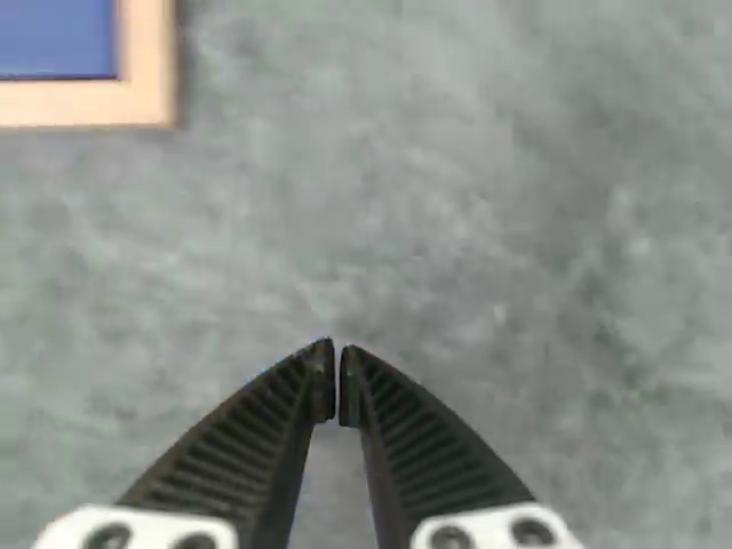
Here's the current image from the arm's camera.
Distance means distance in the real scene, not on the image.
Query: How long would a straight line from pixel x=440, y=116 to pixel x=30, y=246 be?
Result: The segment joining pixel x=440, y=116 and pixel x=30, y=246 has a length of 4.2 in.
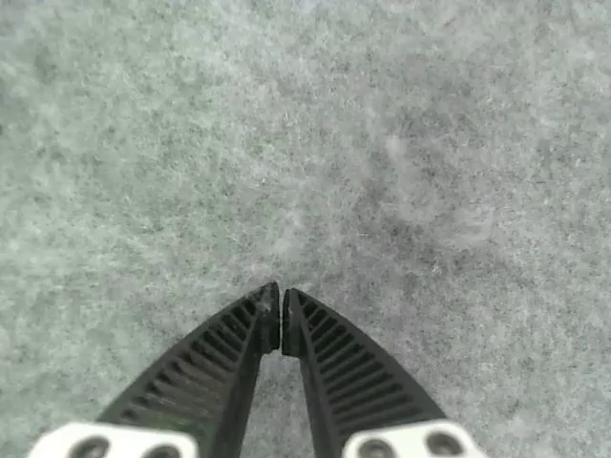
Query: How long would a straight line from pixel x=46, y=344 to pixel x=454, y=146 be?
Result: The segment joining pixel x=46, y=344 and pixel x=454, y=146 has a length of 5.9 in.
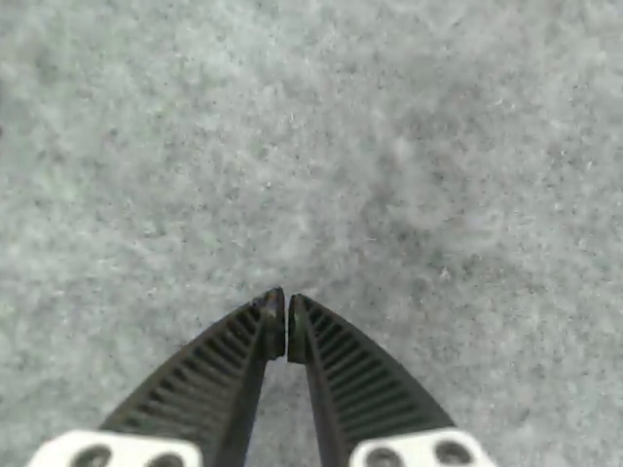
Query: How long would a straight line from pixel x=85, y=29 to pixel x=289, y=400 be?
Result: The segment joining pixel x=85, y=29 and pixel x=289, y=400 has a length of 5.1 in.
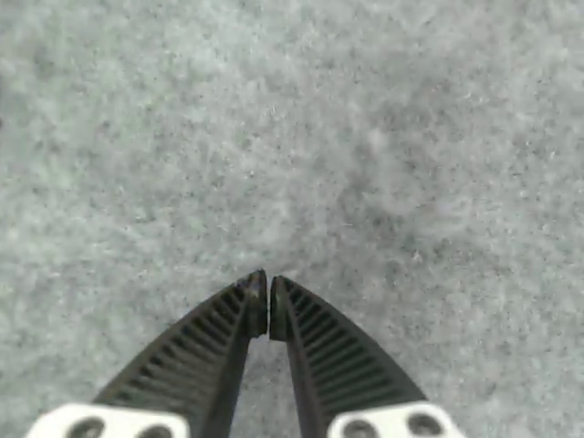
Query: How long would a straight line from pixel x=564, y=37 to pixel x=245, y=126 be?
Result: The segment joining pixel x=564, y=37 and pixel x=245, y=126 has a length of 5.9 in.
